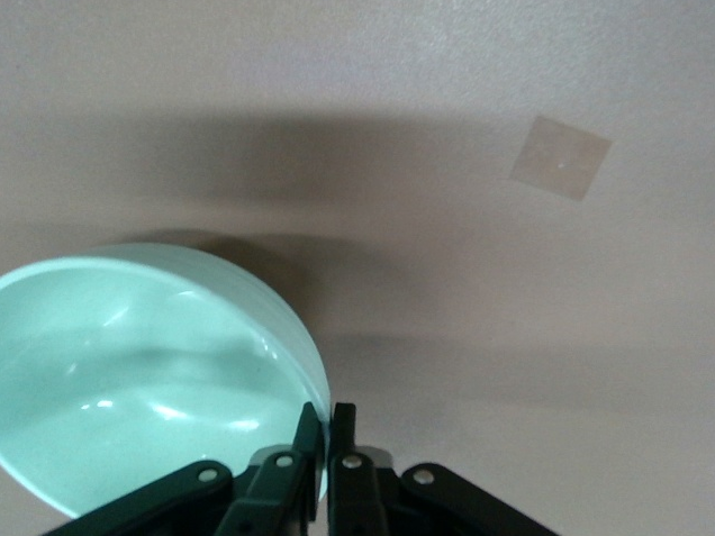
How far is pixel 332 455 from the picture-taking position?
0.404 ft

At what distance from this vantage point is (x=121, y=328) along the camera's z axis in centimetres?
17.7

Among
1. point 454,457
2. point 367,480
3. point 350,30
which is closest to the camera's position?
point 367,480

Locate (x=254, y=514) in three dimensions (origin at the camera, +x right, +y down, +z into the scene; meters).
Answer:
(-0.021, 0.051, 0.090)

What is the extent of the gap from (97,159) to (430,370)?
0.543ft

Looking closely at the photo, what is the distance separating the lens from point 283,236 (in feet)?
0.59

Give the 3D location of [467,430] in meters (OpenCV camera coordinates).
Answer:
(0.054, 0.080, 0.212)

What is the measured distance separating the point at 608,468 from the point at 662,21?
19.8cm

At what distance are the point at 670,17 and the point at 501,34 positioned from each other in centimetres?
5.3

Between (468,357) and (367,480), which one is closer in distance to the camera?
(367,480)

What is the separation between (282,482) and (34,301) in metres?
0.11

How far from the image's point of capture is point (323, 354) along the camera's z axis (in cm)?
19.9

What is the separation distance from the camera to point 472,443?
0.704 ft

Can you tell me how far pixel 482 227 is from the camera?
17.2cm

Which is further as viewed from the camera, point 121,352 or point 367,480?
point 121,352

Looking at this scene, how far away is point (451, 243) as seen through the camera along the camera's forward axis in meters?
0.17

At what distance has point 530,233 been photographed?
171mm

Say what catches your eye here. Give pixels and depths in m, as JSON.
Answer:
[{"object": "green bowl", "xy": [144, 381], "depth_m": 0.187}]
